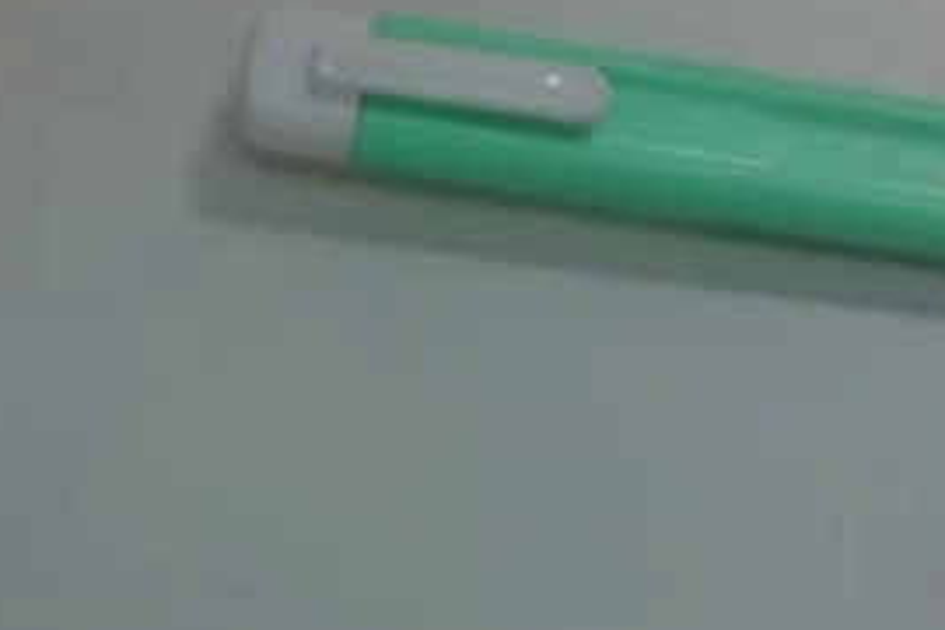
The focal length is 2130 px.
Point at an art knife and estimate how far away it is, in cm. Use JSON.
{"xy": [764, 148], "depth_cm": 21.7}
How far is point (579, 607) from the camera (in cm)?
22.0
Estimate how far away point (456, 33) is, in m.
0.221
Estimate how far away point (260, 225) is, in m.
0.228
